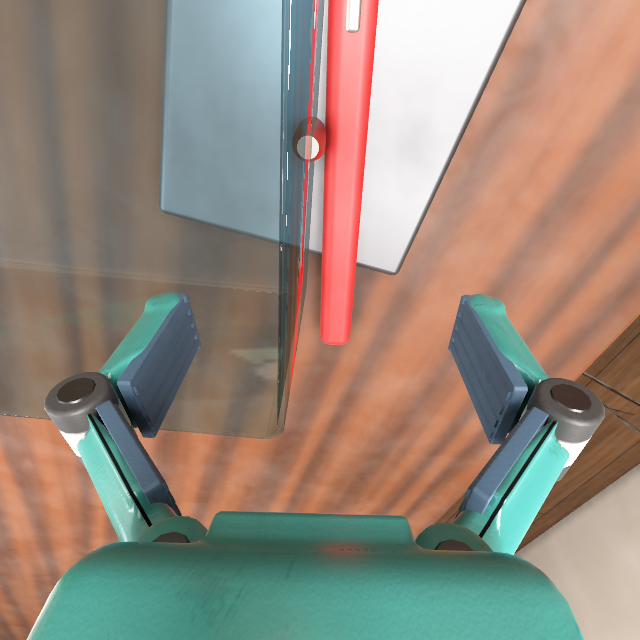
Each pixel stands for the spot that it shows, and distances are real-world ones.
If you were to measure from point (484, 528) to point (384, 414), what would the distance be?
27.4cm

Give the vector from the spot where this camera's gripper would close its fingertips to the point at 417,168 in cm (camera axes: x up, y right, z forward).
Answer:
(8.6, 5.4, 7.1)

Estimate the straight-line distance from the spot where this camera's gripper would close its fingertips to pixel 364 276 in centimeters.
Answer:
12.8

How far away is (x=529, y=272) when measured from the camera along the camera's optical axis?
25.2 cm

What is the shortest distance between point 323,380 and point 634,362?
1442 mm

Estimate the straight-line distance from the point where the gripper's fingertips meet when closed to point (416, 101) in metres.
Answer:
0.13

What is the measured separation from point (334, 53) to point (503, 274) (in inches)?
6.80

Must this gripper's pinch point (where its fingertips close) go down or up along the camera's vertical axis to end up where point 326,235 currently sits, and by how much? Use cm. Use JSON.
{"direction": "up", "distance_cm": 5.0}

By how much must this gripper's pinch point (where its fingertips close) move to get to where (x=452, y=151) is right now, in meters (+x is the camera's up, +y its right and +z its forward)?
(0.093, 0.072, 0.066)

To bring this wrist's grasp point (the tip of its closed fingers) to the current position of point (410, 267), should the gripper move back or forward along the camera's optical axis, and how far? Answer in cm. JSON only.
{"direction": "forward", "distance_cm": 11.5}

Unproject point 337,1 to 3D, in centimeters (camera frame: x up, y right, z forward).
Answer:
(13.5, 0.7, 15.6)

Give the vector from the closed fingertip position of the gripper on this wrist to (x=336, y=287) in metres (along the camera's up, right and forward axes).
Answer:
(0.021, 0.009, 0.100)

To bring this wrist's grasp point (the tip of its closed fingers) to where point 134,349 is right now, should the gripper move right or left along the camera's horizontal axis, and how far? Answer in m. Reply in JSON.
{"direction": "left", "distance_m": 0.054}

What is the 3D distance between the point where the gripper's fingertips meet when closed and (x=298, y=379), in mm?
189

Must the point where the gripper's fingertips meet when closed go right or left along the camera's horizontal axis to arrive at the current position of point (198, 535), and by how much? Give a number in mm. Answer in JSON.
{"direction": "left", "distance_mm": 23}

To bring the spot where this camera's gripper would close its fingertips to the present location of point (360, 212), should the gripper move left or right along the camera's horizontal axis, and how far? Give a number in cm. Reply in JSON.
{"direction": "right", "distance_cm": 2.2}

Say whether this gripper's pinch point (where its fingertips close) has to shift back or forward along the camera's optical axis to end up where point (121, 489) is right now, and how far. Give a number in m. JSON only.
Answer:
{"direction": "back", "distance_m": 0.059}

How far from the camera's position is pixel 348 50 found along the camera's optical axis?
165 mm

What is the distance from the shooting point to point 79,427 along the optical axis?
9.0 centimetres

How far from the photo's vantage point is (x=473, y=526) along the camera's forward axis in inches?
2.87
